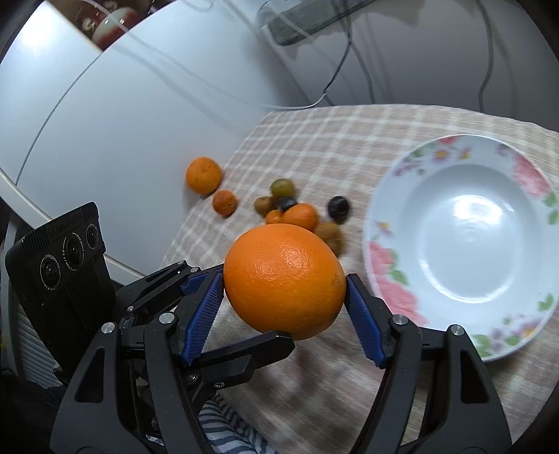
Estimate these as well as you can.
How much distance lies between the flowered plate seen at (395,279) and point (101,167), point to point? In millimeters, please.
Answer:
470
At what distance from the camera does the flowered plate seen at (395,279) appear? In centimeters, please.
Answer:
13
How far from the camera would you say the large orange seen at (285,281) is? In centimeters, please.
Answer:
9
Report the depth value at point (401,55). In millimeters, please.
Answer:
267
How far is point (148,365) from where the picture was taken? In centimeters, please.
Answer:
5
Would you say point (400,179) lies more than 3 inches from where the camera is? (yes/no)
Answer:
yes
